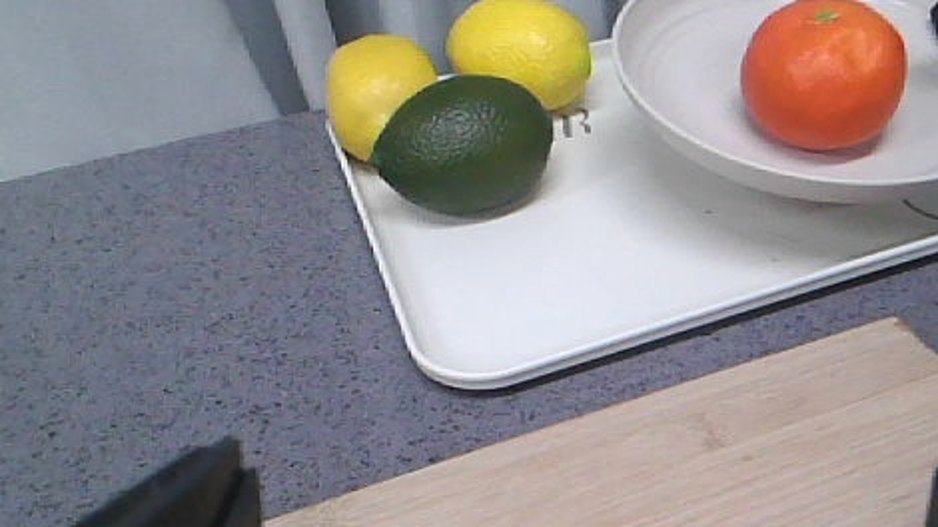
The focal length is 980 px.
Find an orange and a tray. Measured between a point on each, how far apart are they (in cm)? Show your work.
Orange: at (823, 64), depth ~ 43.2 cm
Tray: at (637, 248), depth ~ 45.5 cm
Offset in the image plane ~ 11.3 cm
Depth offset = 45.5 - 43.2 = 2.3 cm
Distance = sqrt(offset in the image plane**2 + depth offset**2) = sqrt(11.3**2 + 2.3**2) = 11.5 cm
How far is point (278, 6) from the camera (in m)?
0.555
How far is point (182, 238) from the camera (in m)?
0.484
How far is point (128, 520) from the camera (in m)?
0.092
